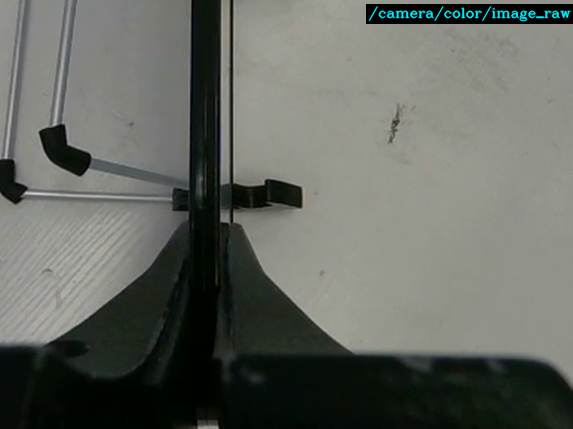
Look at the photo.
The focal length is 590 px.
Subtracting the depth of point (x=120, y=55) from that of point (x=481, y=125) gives 6.3 centimeters.
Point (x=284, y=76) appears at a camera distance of 36.7 centimeters.
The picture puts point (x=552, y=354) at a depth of 39.6 centimeters.
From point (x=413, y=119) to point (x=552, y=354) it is 17.5 centimeters.
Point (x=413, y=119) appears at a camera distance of 38.9 centimeters.
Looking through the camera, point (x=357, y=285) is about 36.4 centimeters away.
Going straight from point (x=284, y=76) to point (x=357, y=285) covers 13.7 centimeters.
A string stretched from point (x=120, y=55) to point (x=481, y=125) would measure 24.2 centimeters.
